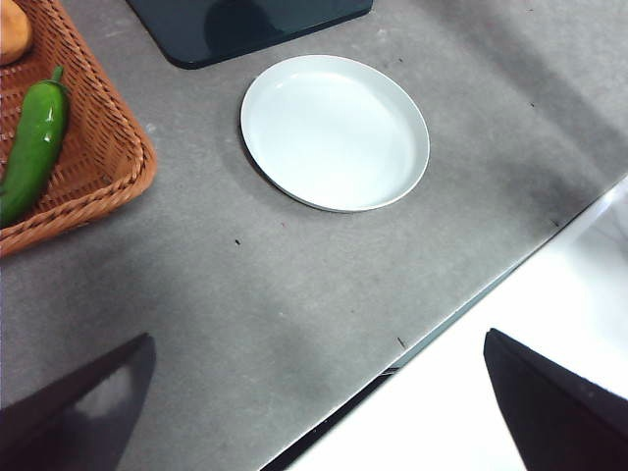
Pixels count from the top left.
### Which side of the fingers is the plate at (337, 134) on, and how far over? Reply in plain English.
About 1.4 centimetres to the right.

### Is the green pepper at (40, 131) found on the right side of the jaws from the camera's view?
Nope

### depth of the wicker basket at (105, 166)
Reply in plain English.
I'd estimate 35.6 centimetres.

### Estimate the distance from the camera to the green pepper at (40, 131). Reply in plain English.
Depth: 33.7 centimetres.

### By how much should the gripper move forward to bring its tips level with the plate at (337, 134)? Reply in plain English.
34.3 centimetres.

